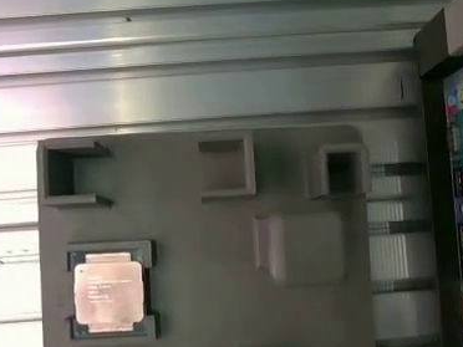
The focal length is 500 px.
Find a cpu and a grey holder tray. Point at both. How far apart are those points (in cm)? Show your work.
Cpu: pixel (111, 287), depth: about 30.9 cm
Grey holder tray: pixel (197, 327), depth: about 32.4 cm
Gap in the image plane: about 6.0 cm
Depth gap = 32.4 - 30.9 = 1.5 cm
Distance = sqrt(gap in the image plane^2 + depth gap^2) = sqrt(6.0^2 + 1.5^2) = 6.2 cm
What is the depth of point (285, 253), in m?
0.19
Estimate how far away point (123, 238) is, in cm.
32.4
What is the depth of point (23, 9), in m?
0.34
